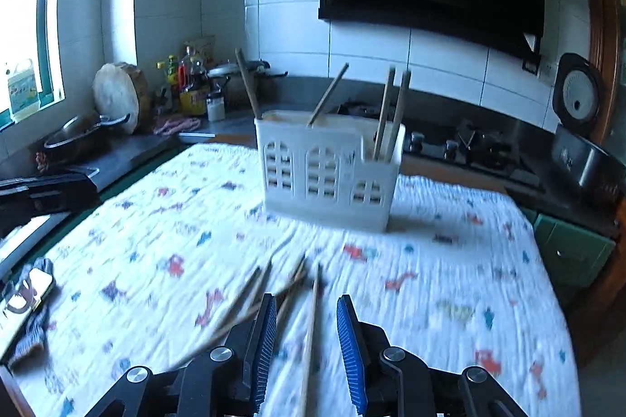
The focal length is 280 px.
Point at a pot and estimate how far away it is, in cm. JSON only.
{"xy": [79, 136], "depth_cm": 65.5}
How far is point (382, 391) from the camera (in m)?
0.067
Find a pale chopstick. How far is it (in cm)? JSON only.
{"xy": [330, 89], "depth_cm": 34.3}
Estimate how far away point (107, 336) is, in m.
0.234
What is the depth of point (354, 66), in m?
0.993
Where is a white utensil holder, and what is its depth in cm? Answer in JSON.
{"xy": [320, 173], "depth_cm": 35.1}
